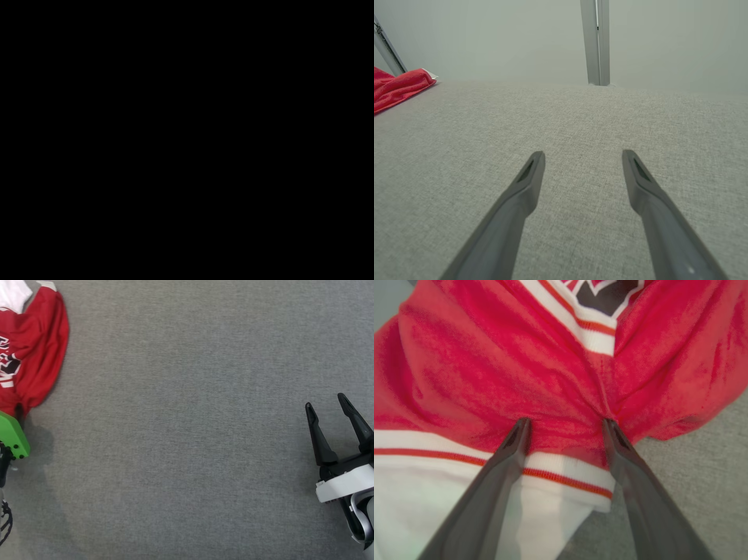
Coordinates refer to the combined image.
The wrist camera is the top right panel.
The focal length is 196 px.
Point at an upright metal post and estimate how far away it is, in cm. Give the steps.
Location: (595, 39)
Edges: (584, 43), (609, 42)
Size in pixels = sqrt((609 - 584)**2 + (43 - 42)**2) = 25 px
Actual size ~ 7.0 cm
Distance = focal length * actual size / size in pixels = 196 * 7.0 / 25 = 54.9 cm
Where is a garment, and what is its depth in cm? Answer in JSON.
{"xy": [375, 89], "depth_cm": 32.4}
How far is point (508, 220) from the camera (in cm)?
6.8
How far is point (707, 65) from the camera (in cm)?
46.3
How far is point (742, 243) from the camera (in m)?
0.100
